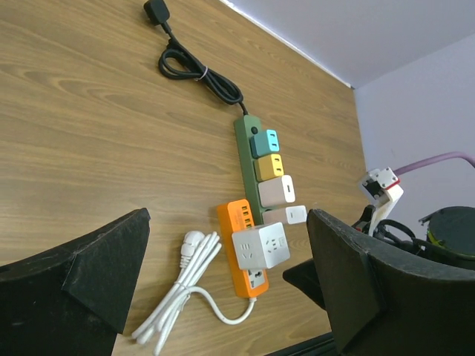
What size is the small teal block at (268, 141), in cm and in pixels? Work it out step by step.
Actual size ~ 5.1 cm
Opposite edges: (251, 147), (278, 139)
Apparent size = sqrt((278 - 251)**2 + (147 - 139)**2) = 28 px
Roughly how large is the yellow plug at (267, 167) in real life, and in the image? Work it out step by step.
Actual size ~ 4.8 cm
Opposite edges: (255, 170), (281, 164)
Apparent size = sqrt((281 - 255)**2 + (170 - 164)**2) = 27 px
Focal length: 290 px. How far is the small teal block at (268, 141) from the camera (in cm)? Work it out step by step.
Depth = focal length * actual size / apparent size = 290 * 5.1 / 28 = 52.8 cm
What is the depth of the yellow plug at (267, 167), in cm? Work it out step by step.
Depth = focal length * actual size / apparent size = 290 * 4.8 / 27 = 51.6 cm
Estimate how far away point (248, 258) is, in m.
0.43
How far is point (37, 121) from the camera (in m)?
0.34
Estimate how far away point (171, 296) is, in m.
0.37
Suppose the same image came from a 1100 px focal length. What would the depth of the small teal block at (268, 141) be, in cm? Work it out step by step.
Depth = focal length * actual size / apparent size = 1100 * 5.1 / 28 = 200.4 cm
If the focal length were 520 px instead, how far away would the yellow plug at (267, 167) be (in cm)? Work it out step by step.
Depth = focal length * actual size / apparent size = 520 * 4.8 / 27 = 92.4 cm
